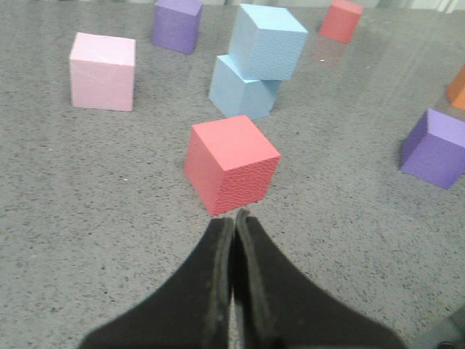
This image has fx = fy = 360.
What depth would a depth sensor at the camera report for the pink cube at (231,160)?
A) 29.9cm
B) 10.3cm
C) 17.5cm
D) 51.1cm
A
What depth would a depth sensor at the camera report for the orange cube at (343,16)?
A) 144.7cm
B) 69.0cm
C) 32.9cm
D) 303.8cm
B
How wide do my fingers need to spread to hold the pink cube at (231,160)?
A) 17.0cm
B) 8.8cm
B
